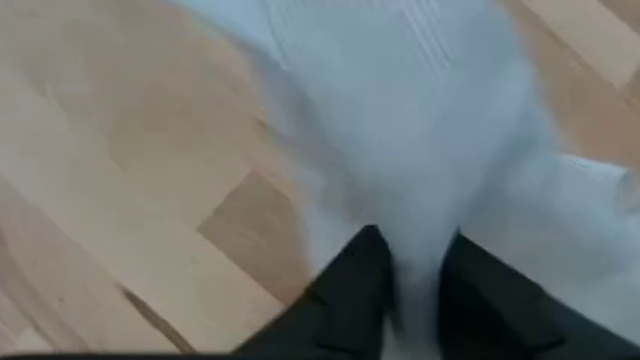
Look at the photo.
[request] what is distance of the point at (639,194) to the camera
[reply] About 27.9 centimetres
[request] Tell me the distance from the viewpoint to the point at (39,118).
[reply] About 28.2 centimetres
[request] Can you see whether the point at (591,163) or the point at (315,325) is farther from the camera?
[reply] The point at (591,163)
[request] Is the separation between the point at (31,89) and the camera under 36 centimetres? Write 1 for yes and 0 for no.
[reply] 1
